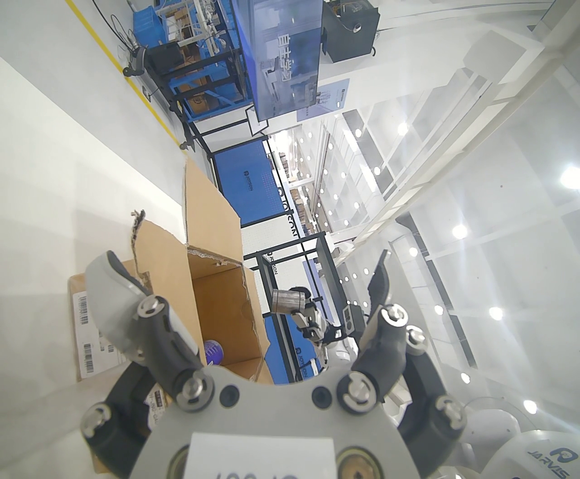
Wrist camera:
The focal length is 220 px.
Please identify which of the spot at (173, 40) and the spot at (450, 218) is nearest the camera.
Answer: The spot at (173, 40).
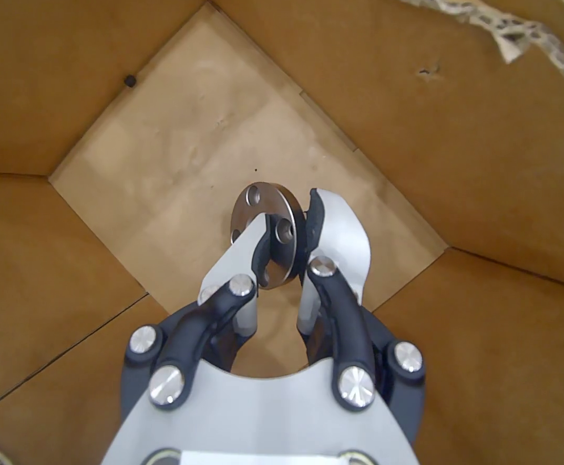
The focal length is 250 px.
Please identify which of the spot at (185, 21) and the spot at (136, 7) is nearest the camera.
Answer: The spot at (136, 7).
